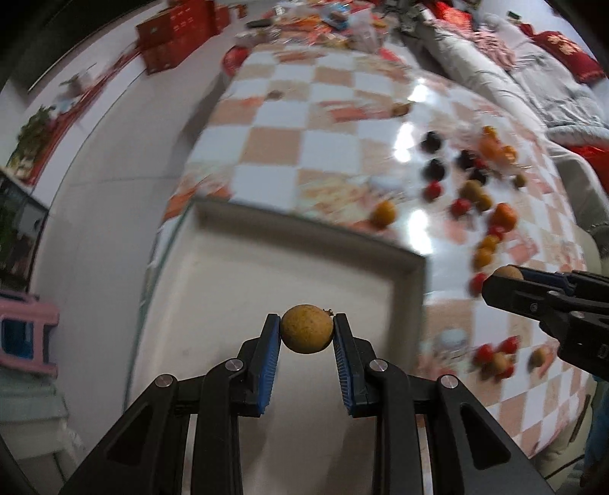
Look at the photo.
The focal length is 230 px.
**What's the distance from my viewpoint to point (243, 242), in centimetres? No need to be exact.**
Approximately 21 cm.

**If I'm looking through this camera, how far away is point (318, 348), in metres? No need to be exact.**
About 0.11 m from the camera.

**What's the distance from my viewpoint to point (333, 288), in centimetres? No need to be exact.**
I'd estimate 20 cm.

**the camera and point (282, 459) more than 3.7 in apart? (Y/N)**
Y

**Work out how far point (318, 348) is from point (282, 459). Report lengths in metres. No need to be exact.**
About 0.13 m, straight-line.

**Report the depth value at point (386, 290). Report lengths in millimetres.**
About 201 mm.

